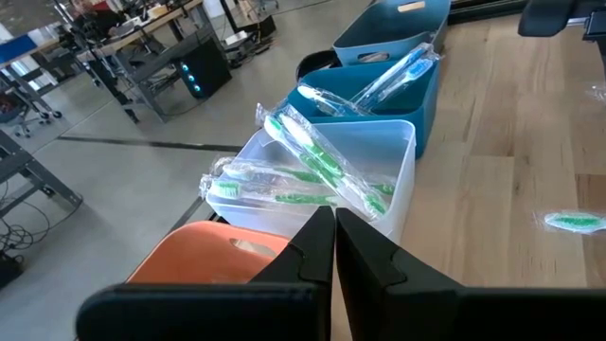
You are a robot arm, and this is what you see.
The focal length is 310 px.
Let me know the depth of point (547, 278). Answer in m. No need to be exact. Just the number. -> 0.21
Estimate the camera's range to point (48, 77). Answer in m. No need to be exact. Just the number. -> 4.59
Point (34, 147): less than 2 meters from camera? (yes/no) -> No
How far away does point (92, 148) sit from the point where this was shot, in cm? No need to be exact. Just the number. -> 359
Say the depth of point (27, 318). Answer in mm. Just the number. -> 1759
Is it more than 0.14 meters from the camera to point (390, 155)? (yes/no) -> Yes
